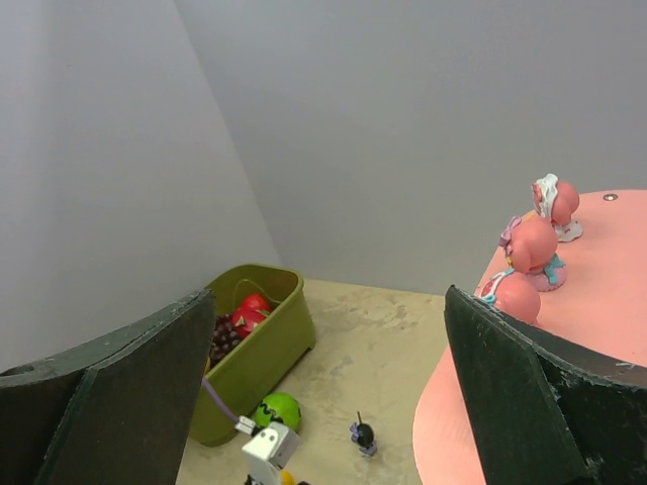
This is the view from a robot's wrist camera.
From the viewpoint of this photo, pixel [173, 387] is 11.2 cm away.
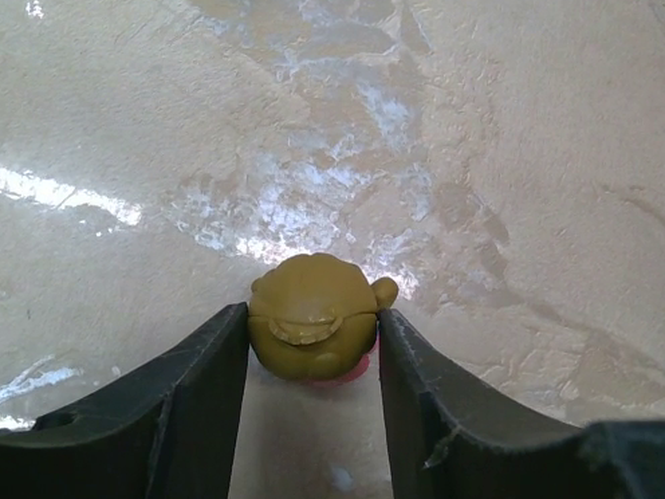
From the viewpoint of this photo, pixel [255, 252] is 18.1 cm away.
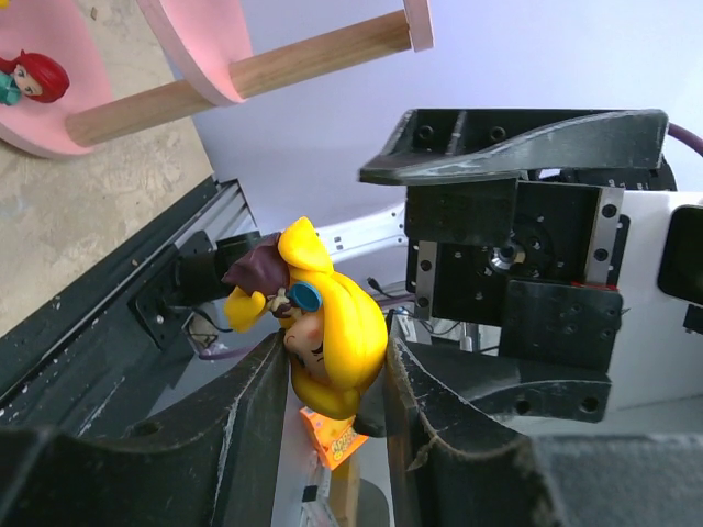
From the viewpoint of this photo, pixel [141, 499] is 5.0 cm away.
